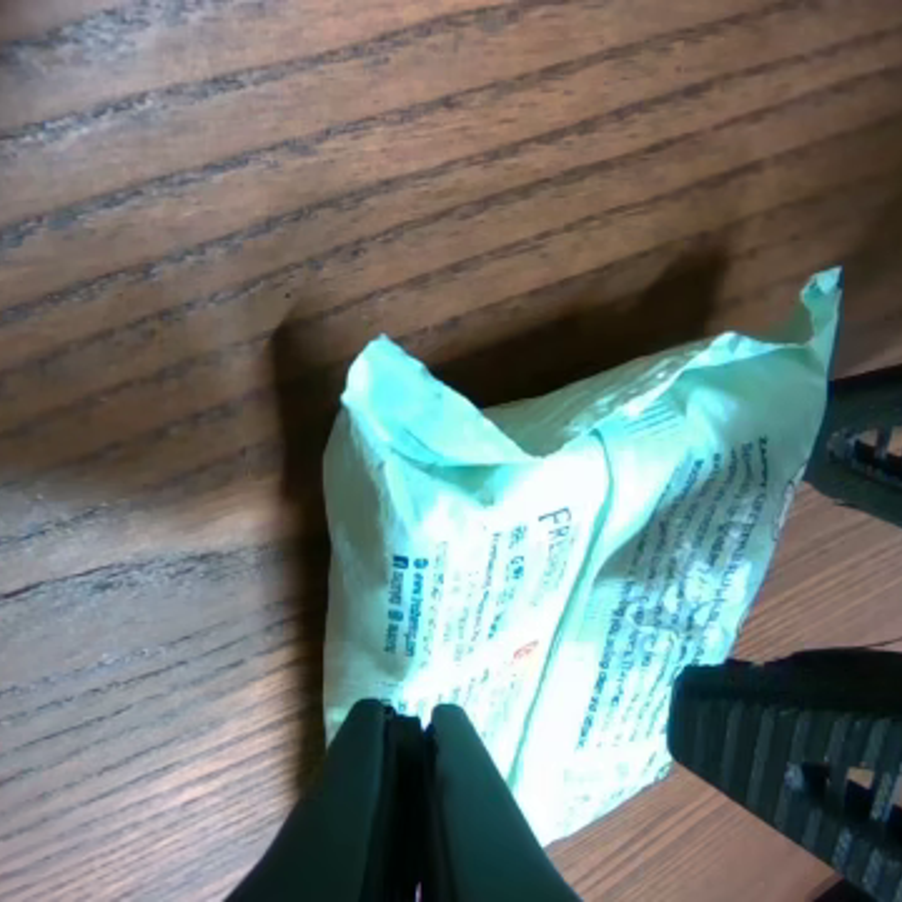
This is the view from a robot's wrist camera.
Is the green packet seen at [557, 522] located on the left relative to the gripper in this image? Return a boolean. False
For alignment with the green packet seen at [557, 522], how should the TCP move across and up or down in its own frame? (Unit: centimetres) 1.8 cm right, 2.3 cm up.
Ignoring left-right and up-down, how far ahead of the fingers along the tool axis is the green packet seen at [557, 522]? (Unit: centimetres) Approximately 1.1 cm.
